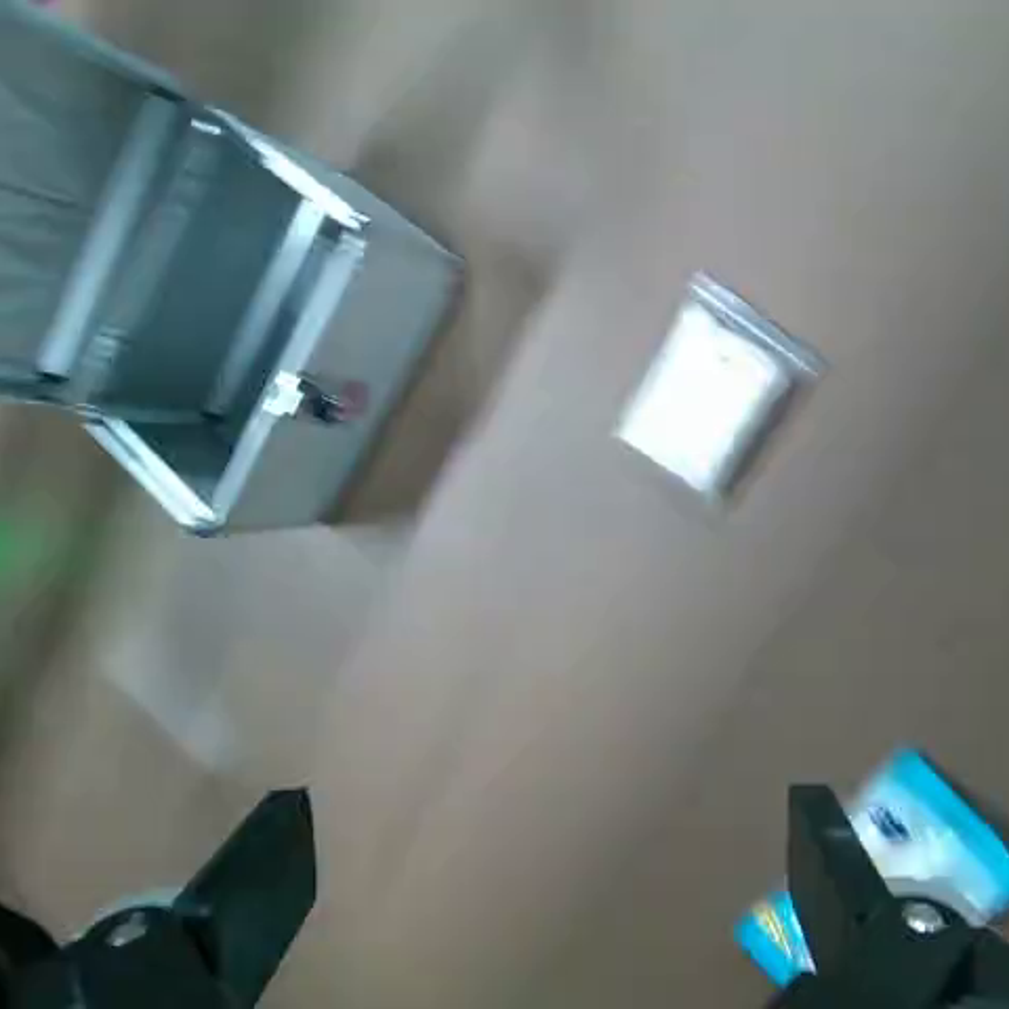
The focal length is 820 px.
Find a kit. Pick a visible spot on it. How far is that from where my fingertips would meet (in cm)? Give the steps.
Where the fingertips would meet: at (557, 793), depth ≈ 15.6 cm
Kit: at (221, 371), depth ≈ 67.9 cm
Forward = object depth − fingertip depth = 67.9 − 15.6 = 52.3 cm
Right of the fingertips ≈ -31.0 cm
Down from the fingertips ≈ -17.0 cm
Straight-line distance = √(forward² + right² + down²) = √(52.3² + (-31.0)² + (-17.0)²) = 63.1 cm
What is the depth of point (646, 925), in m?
0.572
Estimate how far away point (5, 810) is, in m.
0.859
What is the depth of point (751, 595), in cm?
53.1
